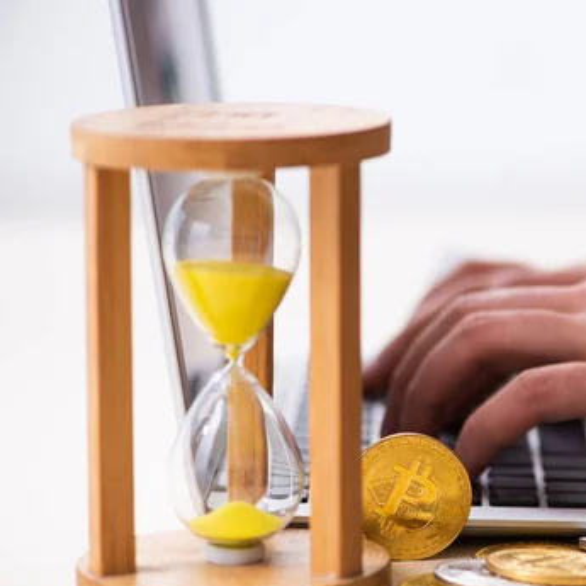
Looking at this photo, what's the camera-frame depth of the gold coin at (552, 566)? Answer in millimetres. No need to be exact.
745

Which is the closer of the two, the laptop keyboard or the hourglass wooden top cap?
hourglass wooden top cap

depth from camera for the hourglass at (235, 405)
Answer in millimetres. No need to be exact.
742

